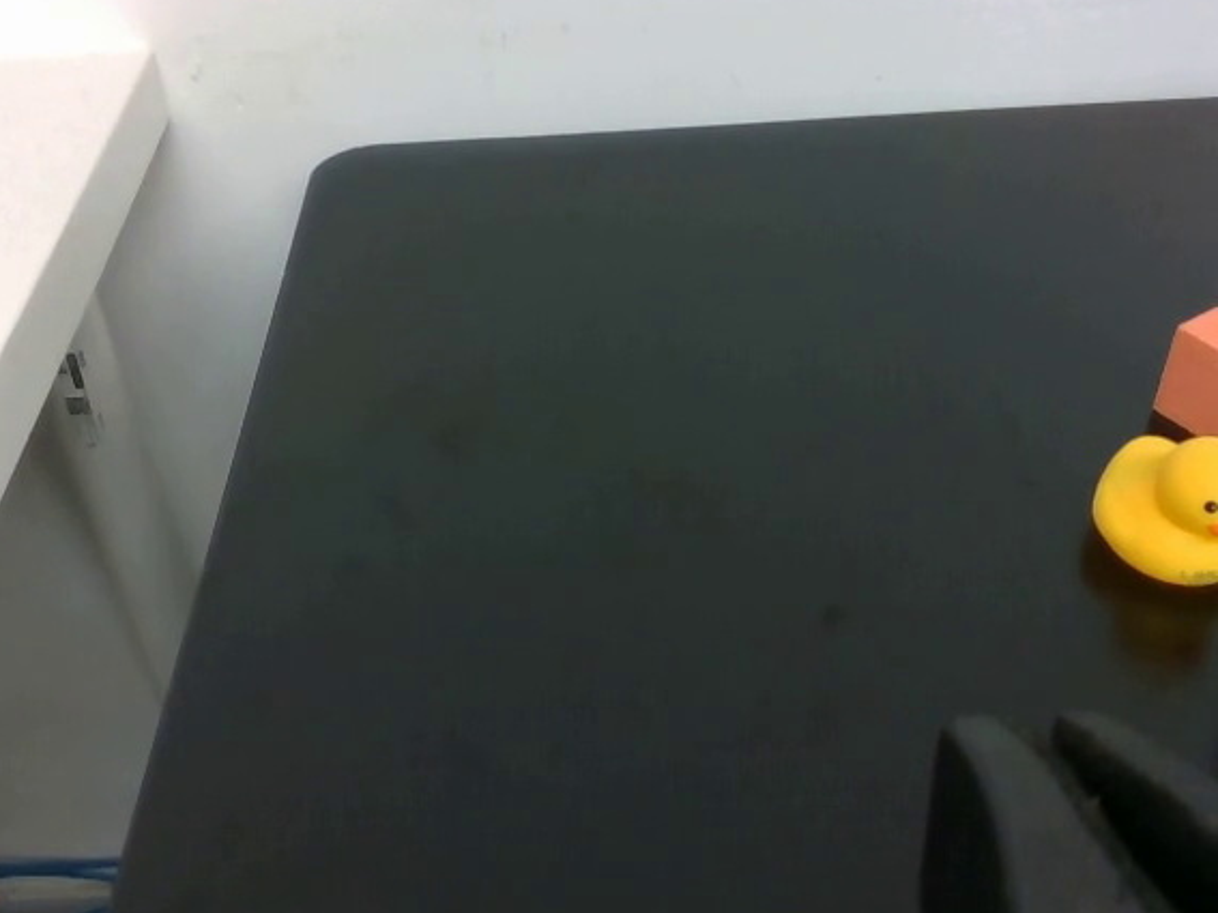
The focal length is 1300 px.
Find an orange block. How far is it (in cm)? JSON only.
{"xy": [1186, 400], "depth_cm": 49.8}
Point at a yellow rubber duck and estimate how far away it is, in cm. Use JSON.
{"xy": [1158, 488], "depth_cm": 43.4}
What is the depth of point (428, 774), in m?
0.394
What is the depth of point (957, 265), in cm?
59.8
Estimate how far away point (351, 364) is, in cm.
56.4
